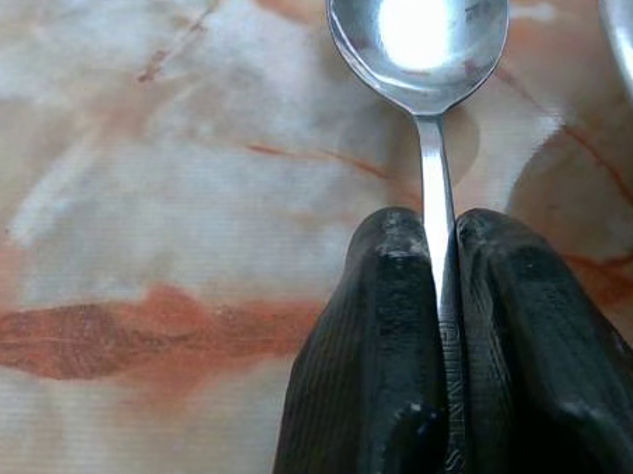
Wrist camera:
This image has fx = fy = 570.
Give me the range from the camera to the spot at pixel (212, 147). Give it in centimeters. No need to be exact.
Answer:
14 cm.
what is distance of the spot at pixel (107, 277) to the camera
Give it in centimeters. No need to be exact.
Answer:
12 cm.
How far does the spot at pixel (98, 340) lie from the point of view of this shot (centimeters)? No need to be exact.
Answer:
12 cm.
Report the depth value at the spot at pixel (73, 106). Give it in centimeters. No need to be exact.
Answer:
15 cm.
Find the distance between the spot at pixel (304, 304) and the spot at pixel (73, 106). Give it in centimeters. No need to be exact.
Answer:
9 cm.
Please tell me the depth of the spot at pixel (381, 327) as seen from the camera. Give it in centimeters. No need to be exact.
Answer:
6 cm.
